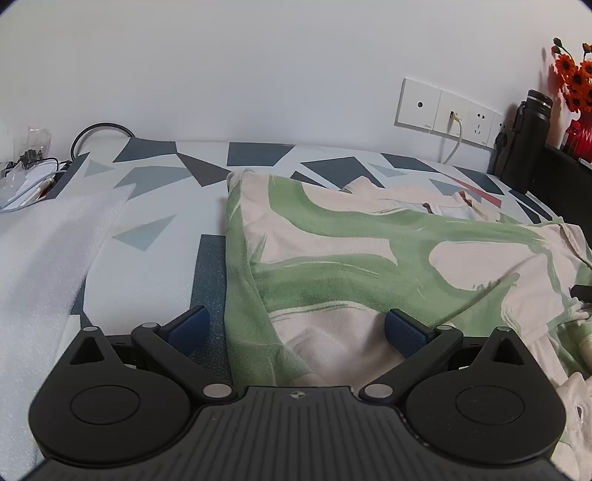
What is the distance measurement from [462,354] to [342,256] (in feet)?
0.359

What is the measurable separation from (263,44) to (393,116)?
27.0 cm

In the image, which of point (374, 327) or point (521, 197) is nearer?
point (374, 327)

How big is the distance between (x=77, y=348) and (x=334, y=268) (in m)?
0.145

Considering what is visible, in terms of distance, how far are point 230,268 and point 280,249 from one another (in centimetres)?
3.6

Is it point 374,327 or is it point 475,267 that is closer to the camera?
point 374,327

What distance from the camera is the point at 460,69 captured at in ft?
1.317

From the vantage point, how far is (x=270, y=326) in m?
0.140

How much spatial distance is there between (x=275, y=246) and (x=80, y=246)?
0.180 meters

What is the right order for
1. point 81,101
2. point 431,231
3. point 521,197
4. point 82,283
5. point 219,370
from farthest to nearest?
point 521,197 → point 81,101 → point 431,231 → point 82,283 → point 219,370

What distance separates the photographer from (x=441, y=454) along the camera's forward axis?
0.119 ft

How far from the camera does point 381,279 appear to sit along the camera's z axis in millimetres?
169

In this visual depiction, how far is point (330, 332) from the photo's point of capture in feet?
0.455

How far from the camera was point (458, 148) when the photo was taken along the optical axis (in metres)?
0.506

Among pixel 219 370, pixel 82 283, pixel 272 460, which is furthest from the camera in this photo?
pixel 82 283

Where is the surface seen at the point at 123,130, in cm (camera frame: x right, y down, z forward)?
(-30.9, -20.3, 38.8)

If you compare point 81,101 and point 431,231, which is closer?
point 431,231

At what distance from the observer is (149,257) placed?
192 millimetres

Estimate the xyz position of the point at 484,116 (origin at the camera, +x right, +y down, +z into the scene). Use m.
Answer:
(0.425, -0.289, 0.463)

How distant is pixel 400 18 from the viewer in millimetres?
339

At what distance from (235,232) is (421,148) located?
0.468m

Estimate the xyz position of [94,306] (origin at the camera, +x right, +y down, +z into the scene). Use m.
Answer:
(-0.137, 0.042, 0.145)

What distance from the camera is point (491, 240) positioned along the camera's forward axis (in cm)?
24.7
